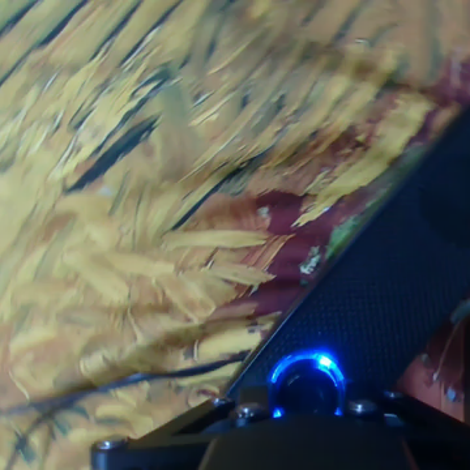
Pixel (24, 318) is 0 mm above the table.
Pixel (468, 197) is 55 mm above the table.
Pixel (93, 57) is 0 mm above the table.
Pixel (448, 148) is 55 mm above the table.
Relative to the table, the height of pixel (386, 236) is 55 mm.
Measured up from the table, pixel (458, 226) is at 54 mm.
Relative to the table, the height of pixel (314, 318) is 55 mm.
